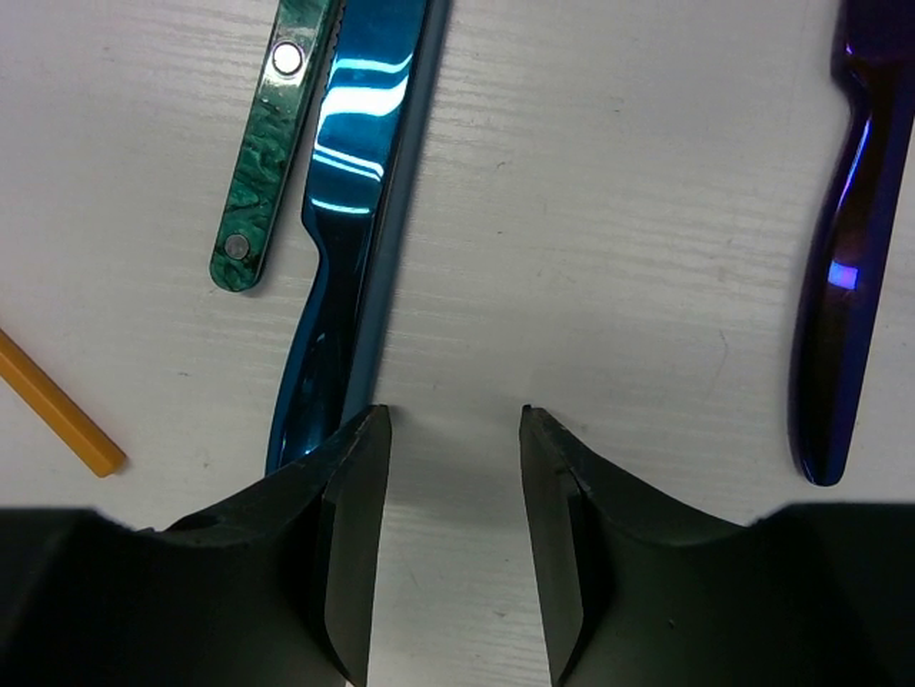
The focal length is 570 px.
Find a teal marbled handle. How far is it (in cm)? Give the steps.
Location: (303, 27)
Edges: (245, 133), (294, 148)
Size in the image = sqrt((294 - 245)^2 + (148 - 133)^2) = 51 px
Physical size: about 1.2 cm
Depth = focal length * physical size / size in the image = 570 * 1.2 / 51 = 13.4 cm
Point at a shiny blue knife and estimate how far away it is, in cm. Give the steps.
Location: (389, 42)
Edges: (306, 226), (396, 244)
Size in the image = sqrt((396 - 306)^2 + (244 - 226)^2) = 92 px
Physical size: about 2.3 cm
Depth = focal length * physical size / size in the image = 570 * 2.3 / 92 = 14.2 cm
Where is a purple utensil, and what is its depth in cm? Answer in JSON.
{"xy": [875, 39], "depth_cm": 12.8}
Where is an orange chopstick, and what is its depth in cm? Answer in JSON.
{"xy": [23, 375], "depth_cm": 15.1}
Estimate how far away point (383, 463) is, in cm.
14.5
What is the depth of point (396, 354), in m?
0.15
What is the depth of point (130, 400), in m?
0.15
